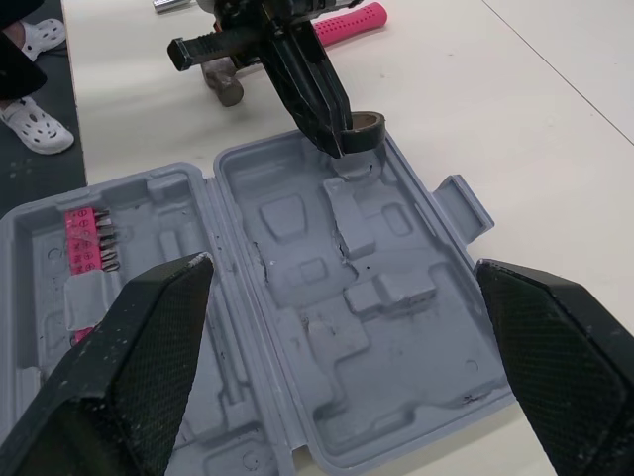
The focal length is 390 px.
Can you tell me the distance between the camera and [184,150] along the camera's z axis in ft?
0.95

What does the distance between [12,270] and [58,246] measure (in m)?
0.03

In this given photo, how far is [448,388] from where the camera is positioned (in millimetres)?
196

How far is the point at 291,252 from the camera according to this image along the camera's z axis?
0.771 feet

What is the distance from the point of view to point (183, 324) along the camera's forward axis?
0.08 metres

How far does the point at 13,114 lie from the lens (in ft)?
3.38

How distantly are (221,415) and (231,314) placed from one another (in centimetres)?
4.8

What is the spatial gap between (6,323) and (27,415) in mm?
189

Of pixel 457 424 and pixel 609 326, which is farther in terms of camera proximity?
pixel 457 424

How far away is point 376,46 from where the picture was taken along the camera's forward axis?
357mm

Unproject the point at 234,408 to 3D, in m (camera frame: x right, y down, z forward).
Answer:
(-0.040, 0.080, 0.181)

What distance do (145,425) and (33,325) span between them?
0.19 m

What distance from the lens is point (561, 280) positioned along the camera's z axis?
0.08 metres

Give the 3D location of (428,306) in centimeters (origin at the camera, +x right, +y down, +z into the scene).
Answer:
(6.2, 3.9, 21.8)

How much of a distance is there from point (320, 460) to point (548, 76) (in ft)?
1.19

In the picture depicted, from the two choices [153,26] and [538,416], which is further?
[153,26]

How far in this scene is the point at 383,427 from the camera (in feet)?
0.61

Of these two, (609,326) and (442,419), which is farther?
(442,419)

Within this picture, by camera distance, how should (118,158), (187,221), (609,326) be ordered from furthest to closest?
(118,158) → (187,221) → (609,326)

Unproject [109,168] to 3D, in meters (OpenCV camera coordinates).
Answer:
(-0.154, -0.052, 0.282)

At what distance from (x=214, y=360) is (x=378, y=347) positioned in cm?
8.5

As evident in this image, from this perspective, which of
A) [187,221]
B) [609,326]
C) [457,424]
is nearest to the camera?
[609,326]

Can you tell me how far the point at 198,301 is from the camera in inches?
3.54
